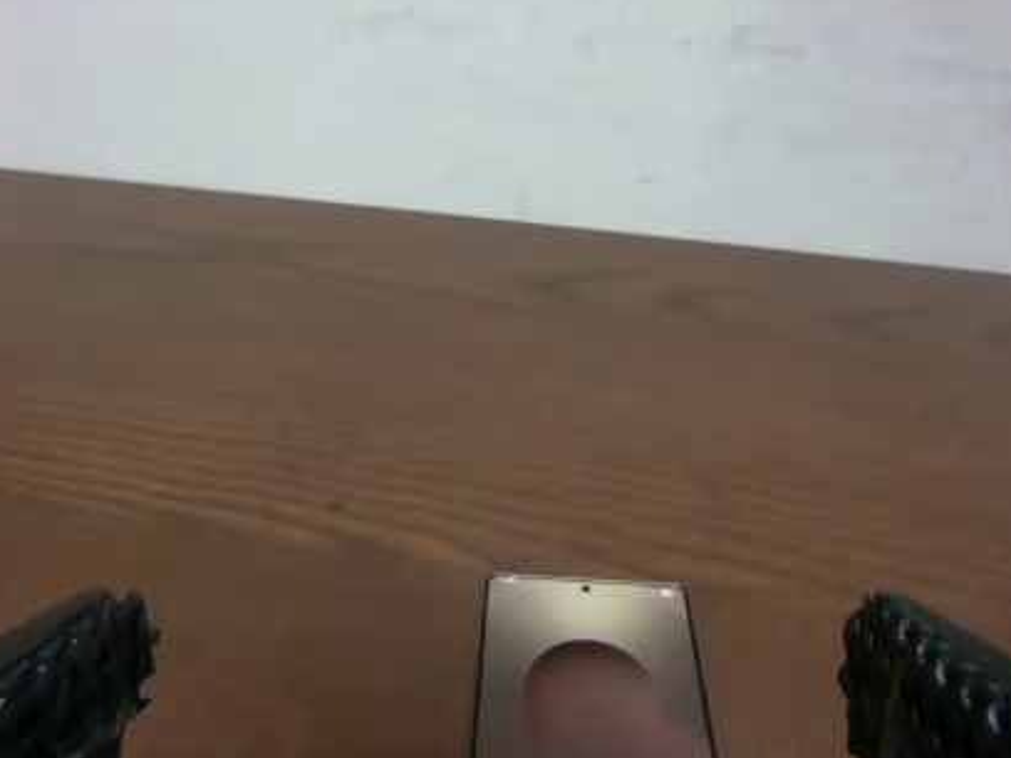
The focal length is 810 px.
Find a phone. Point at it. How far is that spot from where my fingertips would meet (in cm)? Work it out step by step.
Where the fingertips would meet: pixel (491, 637), depth ≈ 9.5 cm
Phone: pixel (588, 727), depth ≈ 26.4 cm
Forward = object depth - fingertip depth = 26.4 - 9.5 = 16.9 cm
Right of the fingertips ≈ 3.0 cm
Down from the fingertips ≈ 9.0 cm
Distance = √(forward² + right² + down²) = √(16.9² + 3.0² + 9.0²) = 19.4 cm
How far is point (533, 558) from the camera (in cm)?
32.8
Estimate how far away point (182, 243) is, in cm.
55.7
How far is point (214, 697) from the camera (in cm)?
26.6
